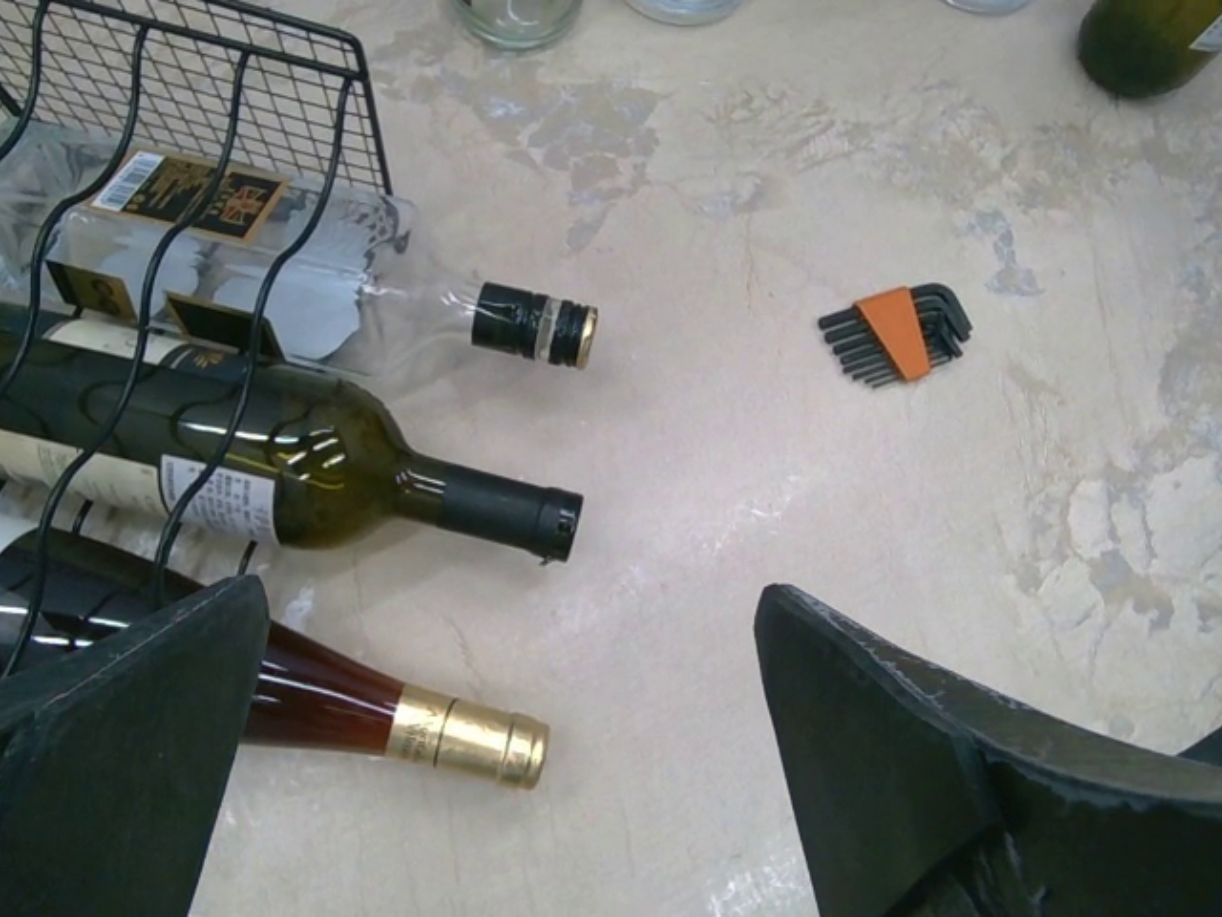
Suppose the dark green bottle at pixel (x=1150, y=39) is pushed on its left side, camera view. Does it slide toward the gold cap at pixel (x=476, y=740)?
no

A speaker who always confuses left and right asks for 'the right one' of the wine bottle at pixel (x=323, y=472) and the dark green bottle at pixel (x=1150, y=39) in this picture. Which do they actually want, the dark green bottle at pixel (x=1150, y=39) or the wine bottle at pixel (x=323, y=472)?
the wine bottle

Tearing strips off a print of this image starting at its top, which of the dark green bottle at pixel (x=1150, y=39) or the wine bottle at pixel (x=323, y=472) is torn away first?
the dark green bottle

